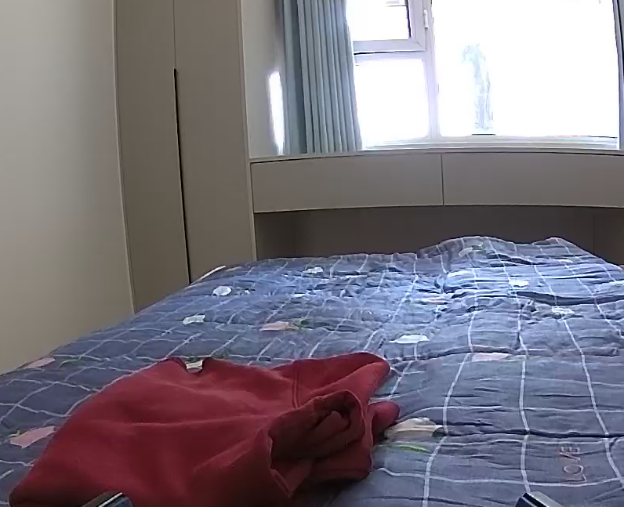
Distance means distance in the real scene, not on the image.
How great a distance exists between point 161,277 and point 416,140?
4.095ft

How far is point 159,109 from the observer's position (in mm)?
2240

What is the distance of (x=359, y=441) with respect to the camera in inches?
15.15

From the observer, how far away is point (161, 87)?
2.228 metres

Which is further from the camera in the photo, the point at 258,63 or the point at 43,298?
the point at 258,63

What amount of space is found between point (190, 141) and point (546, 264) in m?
1.464

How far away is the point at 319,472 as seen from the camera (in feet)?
1.181

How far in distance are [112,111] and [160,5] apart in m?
0.476

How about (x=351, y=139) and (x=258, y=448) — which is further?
(x=351, y=139)

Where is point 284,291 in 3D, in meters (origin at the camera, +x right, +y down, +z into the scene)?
(-0.055, 0.077, 1.189)

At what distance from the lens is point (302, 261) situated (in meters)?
1.586

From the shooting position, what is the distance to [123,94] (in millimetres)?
2268

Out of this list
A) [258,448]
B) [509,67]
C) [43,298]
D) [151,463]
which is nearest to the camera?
[258,448]

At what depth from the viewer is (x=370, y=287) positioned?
121.7 centimetres

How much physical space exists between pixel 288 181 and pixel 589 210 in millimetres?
1127

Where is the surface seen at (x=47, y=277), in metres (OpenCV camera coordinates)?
(-0.887, 0.056, 1.832)

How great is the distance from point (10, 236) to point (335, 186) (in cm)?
113.7

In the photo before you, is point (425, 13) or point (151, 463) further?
point (425, 13)

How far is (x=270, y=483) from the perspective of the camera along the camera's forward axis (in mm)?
316

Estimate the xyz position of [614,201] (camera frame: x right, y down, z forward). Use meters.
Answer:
(1.066, -0.219, 1.893)

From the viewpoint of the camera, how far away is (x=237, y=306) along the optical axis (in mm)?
1061

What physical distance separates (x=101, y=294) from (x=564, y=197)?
1.730 m

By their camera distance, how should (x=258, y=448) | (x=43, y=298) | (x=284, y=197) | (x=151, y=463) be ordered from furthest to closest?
(x=284, y=197) > (x=43, y=298) > (x=151, y=463) > (x=258, y=448)
